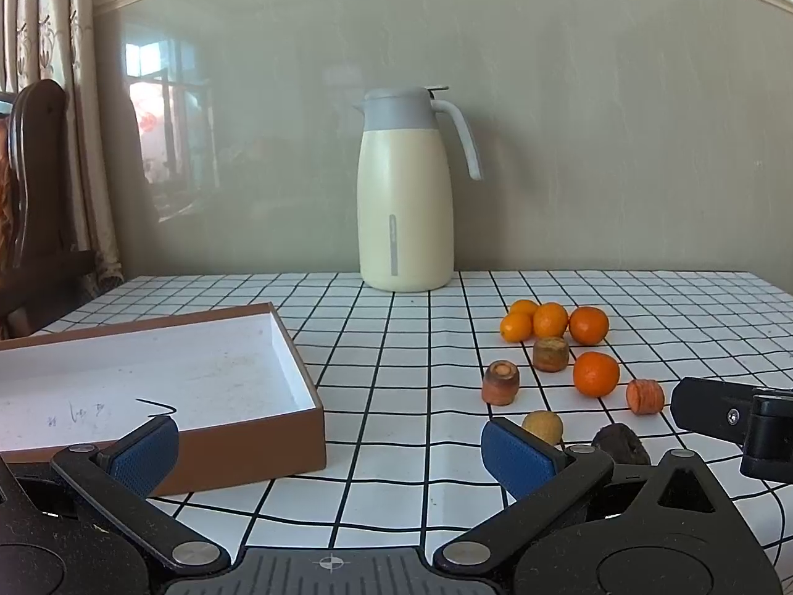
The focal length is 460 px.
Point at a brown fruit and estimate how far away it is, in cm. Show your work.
Location: (502, 382)
Opposite edges: (496, 405), (506, 360)
Span in the image = √((506 − 496)² + (405 − 360)²) = 46 px
True span ≈ 3.5 cm
Depth = focal length × true span / span in the image = 460 × 3.5 / 46 = 35.0 cm
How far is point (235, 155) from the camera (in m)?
0.736
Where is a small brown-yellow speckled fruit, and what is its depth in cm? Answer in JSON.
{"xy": [546, 418], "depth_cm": 27.0}
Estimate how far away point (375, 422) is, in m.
0.328
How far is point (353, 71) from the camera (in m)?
0.656
